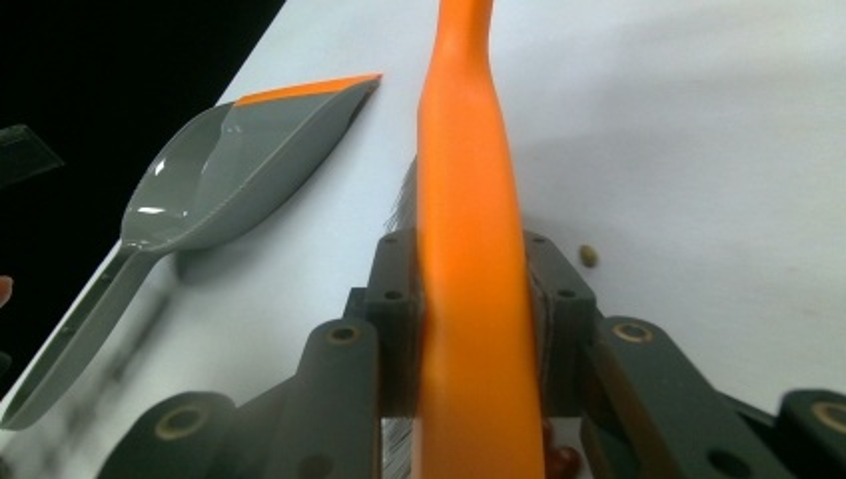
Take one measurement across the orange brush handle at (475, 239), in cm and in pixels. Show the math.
Actual size ≈ 2.0 cm
Edges: (420, 239), (521, 239)
Size in the image = 521 - 420 = 101 px
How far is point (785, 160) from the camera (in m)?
0.109
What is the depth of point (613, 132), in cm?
14.2
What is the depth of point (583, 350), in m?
0.072
